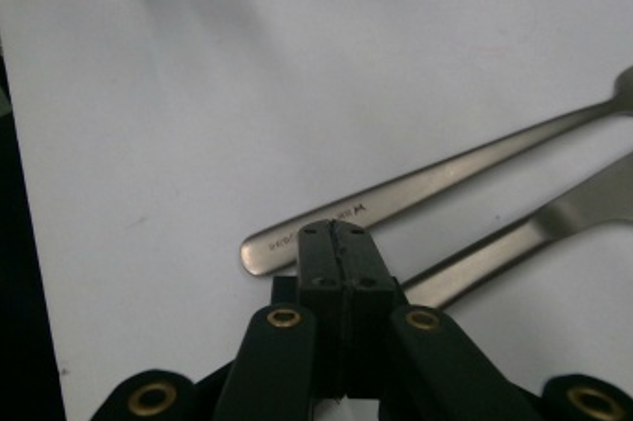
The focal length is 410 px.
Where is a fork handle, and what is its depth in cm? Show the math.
Pixel: (370, 206)
Edge pixels: (244, 260), (614, 102)
Span in pixels = sqrt((614 - 244)^2 + (260 - 102)^2) = 402 px
Actual span: about 12.7 cm
Distance = focal length * actual span / span in pixels = 410 * 12.7 / 402 = 13.0 cm
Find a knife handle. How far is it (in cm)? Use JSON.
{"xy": [487, 256], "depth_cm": 11.1}
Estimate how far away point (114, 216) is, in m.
0.125
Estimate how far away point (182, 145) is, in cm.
13.3
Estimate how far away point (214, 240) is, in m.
0.120
